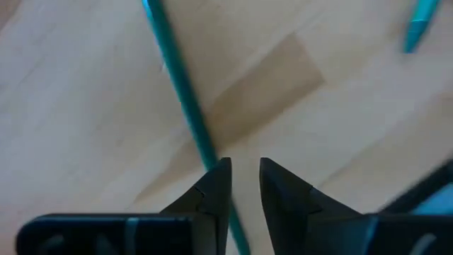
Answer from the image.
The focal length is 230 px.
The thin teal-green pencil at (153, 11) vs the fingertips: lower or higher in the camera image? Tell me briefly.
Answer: The thin teal-green pencil at (153, 11) is higher in the camera image.
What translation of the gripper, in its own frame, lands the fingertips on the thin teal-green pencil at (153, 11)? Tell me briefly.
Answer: 4.2 cm to the left, 6.9 cm up and 1.1 cm forward to get there.
